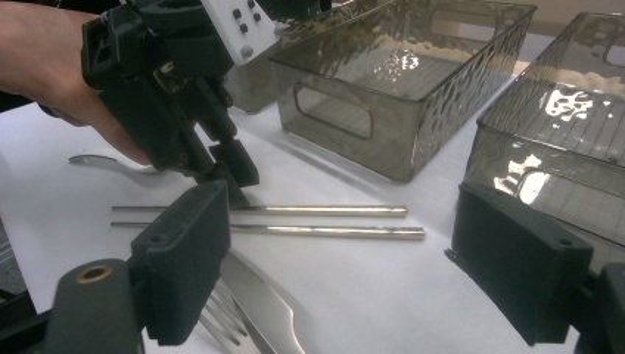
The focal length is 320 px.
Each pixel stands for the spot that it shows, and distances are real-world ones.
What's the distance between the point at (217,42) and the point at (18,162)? Between the point at (217,42) and the point at (18,162), the distance is 319 mm.
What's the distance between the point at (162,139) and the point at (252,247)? Between the point at (162,139) and the point at (252,247), the distance is 97 mm.
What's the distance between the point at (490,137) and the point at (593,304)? Between the point at (490,137) and the point at (593,304), the distance is 143 mm.
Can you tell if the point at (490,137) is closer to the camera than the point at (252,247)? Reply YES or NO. YES.
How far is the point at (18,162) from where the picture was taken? Measured from the camera, the point at (18,162) is 331 mm away.
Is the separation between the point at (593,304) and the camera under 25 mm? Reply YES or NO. NO.
